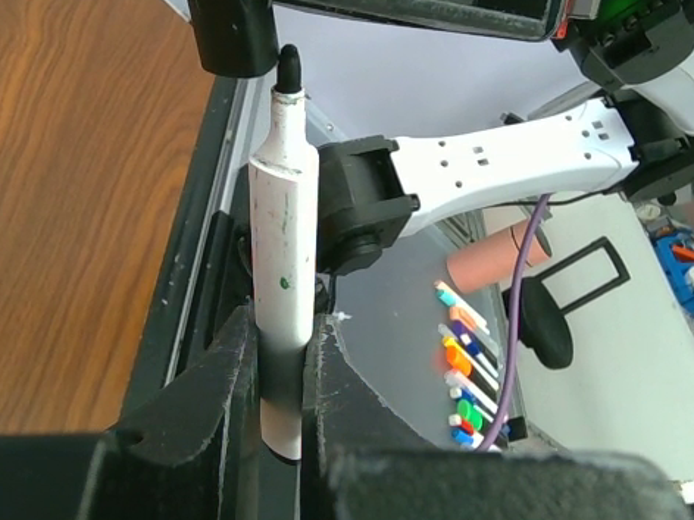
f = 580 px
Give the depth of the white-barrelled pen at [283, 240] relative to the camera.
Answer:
0.105 m.
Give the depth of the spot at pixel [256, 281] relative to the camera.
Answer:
0.115 m.
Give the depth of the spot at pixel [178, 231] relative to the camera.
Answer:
0.438 m.
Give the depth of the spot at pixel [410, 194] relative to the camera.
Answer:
0.400 m.
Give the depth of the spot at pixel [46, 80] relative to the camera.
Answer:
0.385 m.
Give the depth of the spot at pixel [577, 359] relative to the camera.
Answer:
2.310 m.
